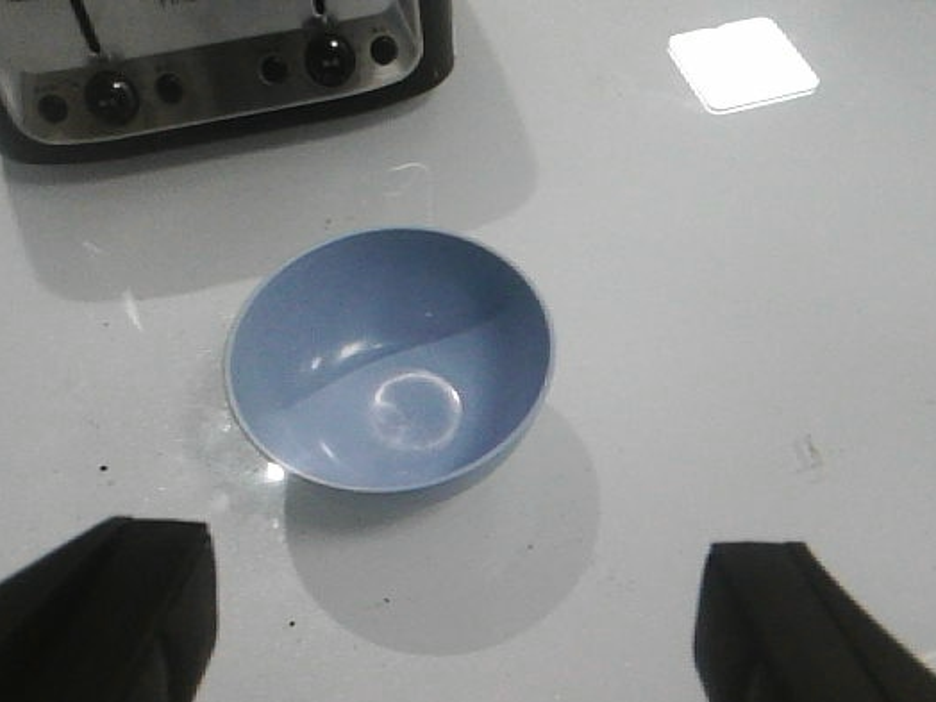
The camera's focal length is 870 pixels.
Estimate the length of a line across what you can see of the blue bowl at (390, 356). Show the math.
Physical size ≈ 13.2 cm
Edges: (225, 360), (551, 360)
Apparent size = 551 - 225 = 326 px
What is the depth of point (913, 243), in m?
0.453
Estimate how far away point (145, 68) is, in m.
0.462
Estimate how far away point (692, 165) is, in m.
0.492
